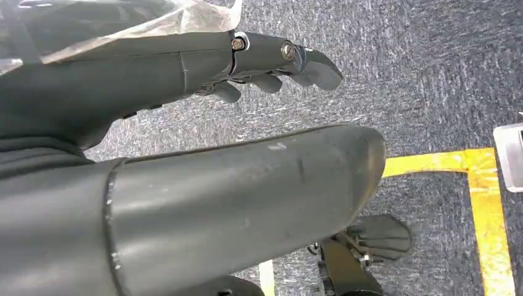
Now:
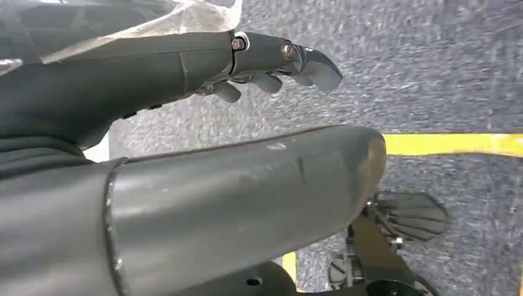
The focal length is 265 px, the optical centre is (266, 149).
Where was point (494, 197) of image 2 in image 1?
[446, 210]
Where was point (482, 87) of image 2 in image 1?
[418, 115]
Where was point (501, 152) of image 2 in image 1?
[443, 168]
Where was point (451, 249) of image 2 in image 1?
[419, 265]
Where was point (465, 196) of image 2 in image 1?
[422, 212]
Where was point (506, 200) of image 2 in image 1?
[456, 211]
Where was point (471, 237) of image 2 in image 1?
[434, 251]
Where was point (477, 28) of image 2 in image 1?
[405, 67]
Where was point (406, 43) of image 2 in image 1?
[351, 82]
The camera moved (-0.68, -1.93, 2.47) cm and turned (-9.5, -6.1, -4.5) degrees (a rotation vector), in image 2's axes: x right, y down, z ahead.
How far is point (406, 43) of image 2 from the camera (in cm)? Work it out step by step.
In image 1: (351, 82)
Lens distortion: small
Without the rotation = (351, 82) rotated by (9.5, 6.1, 4.5) degrees = (397, 38)
Parallax in x = 397 − 406 = -9 px, too small to triangulate
Estimated depth ≈ 52.4 cm
